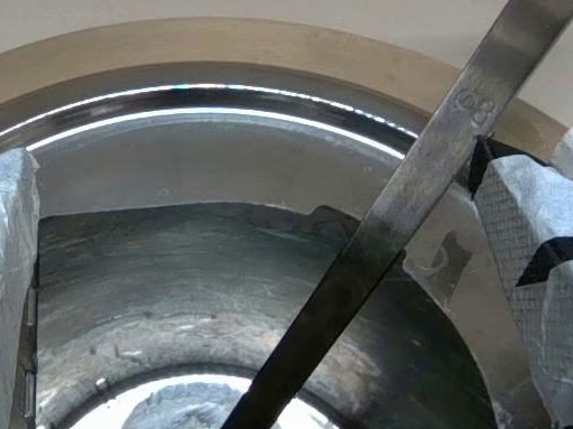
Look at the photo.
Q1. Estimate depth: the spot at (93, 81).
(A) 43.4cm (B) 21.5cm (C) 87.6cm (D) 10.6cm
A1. (B) 21.5cm

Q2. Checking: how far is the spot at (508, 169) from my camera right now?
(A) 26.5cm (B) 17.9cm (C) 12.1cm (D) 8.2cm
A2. (C) 12.1cm

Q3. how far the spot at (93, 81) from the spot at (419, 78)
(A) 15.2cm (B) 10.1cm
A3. (B) 10.1cm

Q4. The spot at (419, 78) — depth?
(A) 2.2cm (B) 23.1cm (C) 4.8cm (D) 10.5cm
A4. (B) 23.1cm

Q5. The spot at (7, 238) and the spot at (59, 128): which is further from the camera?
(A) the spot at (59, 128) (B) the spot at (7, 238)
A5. (A) the spot at (59, 128)

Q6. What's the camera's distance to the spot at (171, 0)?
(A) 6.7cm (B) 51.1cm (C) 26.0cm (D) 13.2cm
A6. (C) 26.0cm

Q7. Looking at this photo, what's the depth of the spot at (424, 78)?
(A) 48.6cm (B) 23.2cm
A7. (B) 23.2cm

